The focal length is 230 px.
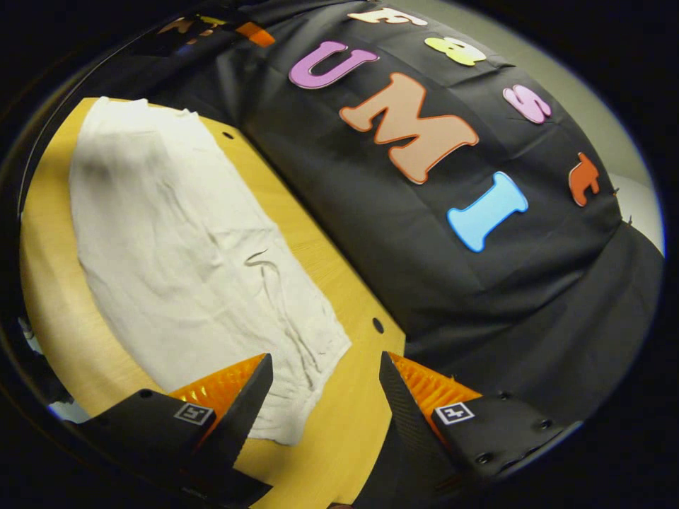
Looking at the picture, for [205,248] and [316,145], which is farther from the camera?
[316,145]

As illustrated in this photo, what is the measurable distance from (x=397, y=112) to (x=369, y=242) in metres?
0.503

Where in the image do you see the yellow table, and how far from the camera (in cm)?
(333, 424), 25.5 cm

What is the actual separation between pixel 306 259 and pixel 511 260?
0.654m

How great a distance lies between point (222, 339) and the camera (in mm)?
227

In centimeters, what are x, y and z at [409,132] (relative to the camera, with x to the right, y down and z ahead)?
(22.4, -43.1, 58.9)

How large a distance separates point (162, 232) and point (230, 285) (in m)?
0.132

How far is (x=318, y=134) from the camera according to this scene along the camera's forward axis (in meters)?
0.701

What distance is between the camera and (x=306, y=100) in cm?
64.1

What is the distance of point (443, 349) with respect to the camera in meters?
0.735

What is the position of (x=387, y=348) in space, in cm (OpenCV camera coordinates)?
(14.1, 30.5, 59.4)

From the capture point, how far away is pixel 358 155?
68.8 cm

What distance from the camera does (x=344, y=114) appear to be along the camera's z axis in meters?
0.627

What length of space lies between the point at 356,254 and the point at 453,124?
1.983 ft

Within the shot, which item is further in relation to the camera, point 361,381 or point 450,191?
point 450,191

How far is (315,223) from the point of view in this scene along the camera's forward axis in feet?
2.705

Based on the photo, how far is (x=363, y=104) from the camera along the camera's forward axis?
58.4cm

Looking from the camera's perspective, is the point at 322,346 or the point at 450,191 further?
the point at 450,191

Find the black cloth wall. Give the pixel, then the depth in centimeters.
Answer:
(439, 283), 67.8 centimeters
